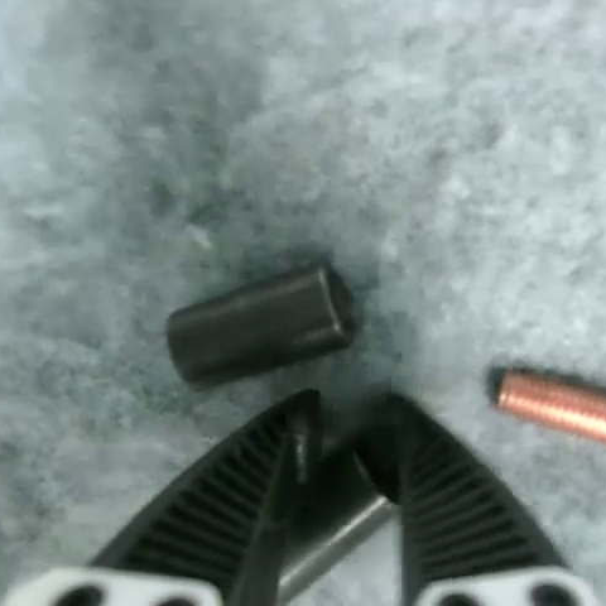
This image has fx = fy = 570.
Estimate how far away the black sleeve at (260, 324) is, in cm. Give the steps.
True size ≈ 2.0 cm
Endpoints: (245, 284), (276, 367)
Apparent size = √((276 − 245)² + (367 − 284)²) = 89 px
Distance from the camera = focal length × true size ÷ apparent size = 570 × 2.0 ÷ 89 = 12.8 cm
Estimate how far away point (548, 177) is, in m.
0.128
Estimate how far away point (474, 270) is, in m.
0.132
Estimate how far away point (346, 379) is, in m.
0.139
